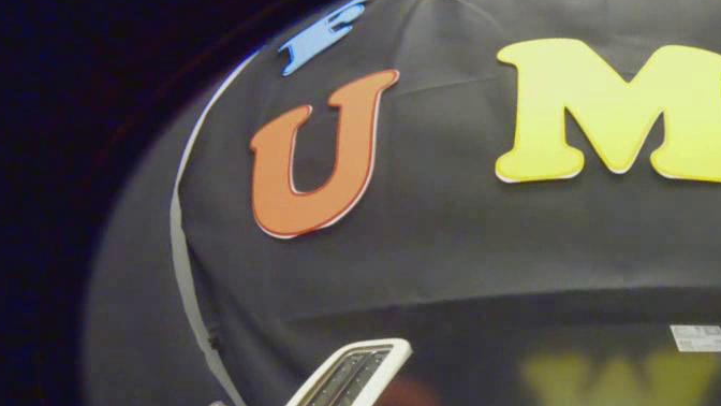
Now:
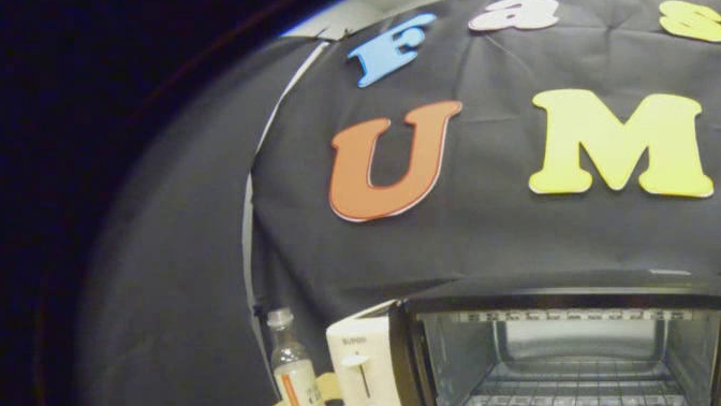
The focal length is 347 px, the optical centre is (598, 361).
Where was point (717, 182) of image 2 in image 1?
out of view
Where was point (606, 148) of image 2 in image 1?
[604, 115]
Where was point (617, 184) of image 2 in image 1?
[620, 165]
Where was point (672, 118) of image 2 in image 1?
[695, 76]
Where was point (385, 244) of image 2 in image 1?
[324, 265]
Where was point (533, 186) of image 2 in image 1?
[502, 172]
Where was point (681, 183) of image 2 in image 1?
[708, 164]
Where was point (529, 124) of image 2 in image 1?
[493, 87]
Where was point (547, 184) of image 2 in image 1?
[521, 168]
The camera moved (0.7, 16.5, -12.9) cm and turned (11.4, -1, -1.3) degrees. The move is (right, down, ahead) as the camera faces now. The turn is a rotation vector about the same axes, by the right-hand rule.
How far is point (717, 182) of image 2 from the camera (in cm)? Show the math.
In image 1: out of view, so can't triangulate
Depth by eye ≈ 56.1 cm
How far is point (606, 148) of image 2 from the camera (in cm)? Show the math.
In image 1: (604, 115)
Lens distortion: too large to triangulate
Depth by eye ≈ 53.1 cm
